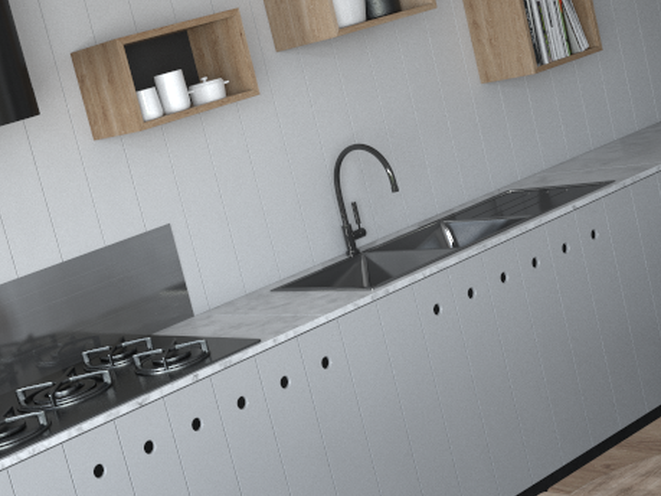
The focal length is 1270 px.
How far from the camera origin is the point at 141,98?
11.6 feet

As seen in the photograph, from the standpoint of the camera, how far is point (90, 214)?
3655mm

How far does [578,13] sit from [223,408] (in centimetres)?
239

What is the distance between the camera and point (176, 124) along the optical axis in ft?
12.7

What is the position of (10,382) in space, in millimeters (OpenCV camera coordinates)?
(-886, 375, 3459)

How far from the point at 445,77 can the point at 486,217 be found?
2.01 ft

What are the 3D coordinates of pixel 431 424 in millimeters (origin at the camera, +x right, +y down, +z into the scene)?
(288, 511, 3755)

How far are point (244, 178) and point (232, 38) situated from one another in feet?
1.59

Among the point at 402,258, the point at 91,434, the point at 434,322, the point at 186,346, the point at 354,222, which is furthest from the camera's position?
the point at 354,222

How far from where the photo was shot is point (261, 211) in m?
4.09

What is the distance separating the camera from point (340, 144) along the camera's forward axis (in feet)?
14.2

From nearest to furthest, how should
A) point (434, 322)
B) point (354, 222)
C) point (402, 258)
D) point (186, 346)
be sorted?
point (186, 346) < point (434, 322) < point (402, 258) < point (354, 222)

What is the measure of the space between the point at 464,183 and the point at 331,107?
2.23 ft

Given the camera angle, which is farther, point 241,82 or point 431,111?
point 431,111

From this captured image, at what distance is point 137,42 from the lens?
372cm

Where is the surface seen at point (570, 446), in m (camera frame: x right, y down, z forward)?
(0.75, 0.63, 4.18)

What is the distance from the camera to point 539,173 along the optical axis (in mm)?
4980

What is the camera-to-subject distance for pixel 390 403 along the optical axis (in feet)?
12.0

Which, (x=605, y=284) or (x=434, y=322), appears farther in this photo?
(x=605, y=284)

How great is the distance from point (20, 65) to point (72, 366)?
83 cm

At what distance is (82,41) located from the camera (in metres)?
3.66

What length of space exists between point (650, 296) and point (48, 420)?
7.49ft

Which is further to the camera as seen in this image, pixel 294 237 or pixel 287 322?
pixel 294 237
